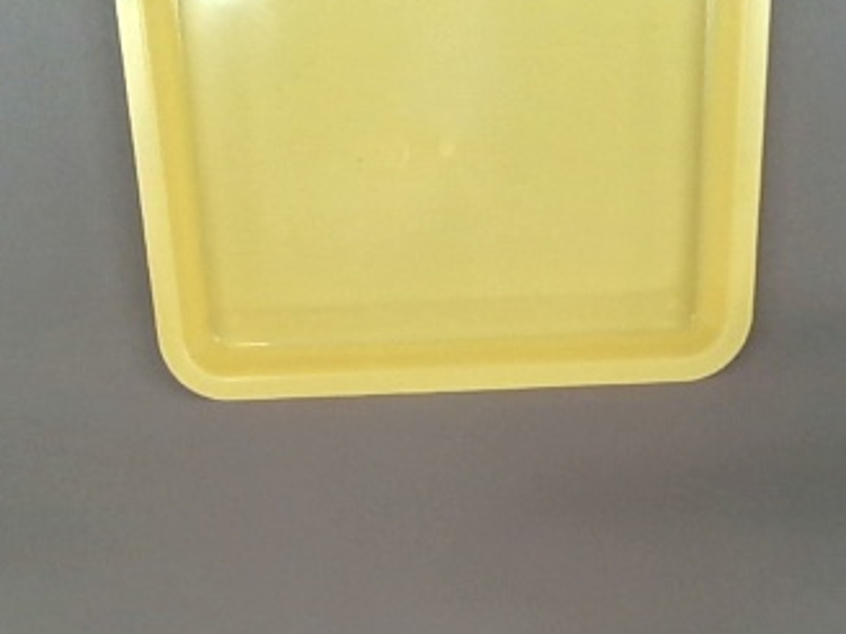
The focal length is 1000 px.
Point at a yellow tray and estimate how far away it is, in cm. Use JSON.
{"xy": [442, 132], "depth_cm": 55.3}
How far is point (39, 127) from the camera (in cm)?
55.4
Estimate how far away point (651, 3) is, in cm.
53.2
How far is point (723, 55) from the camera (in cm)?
52.8
